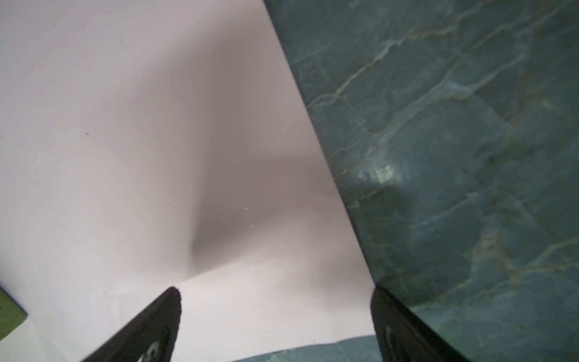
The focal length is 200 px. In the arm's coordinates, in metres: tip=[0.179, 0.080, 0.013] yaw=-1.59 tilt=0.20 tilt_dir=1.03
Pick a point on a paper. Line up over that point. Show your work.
Paper: at (166, 179)
Going straight down, the gripper lands at: (277, 284)
Offset right in the image ~ -0.048 m
Offset up in the image ~ 0.050 m
Image right, in the arm's axes = (cos(yaw), sin(yaw)) = (cos(-1.59), sin(-1.59)) = (-0.019, -1.000)
Image up, in the arm's axes = (-sin(yaw), cos(yaw)) = (1.000, -0.019)
Move = offset right * image right + offset up * image up = -0.048 * (-0.019, -1.000) + 0.050 * (1.000, -0.019) = (0.051, 0.047) m
New position = tip + move = (0.179, 0.080) + (0.051, 0.047) = (0.230, 0.127) m
Length of the move = sqrt(0.051**2 + 0.047**2) = 0.069 m
Lined up before the move (within 0.02 m)? 0.069 >= 0.02, so no
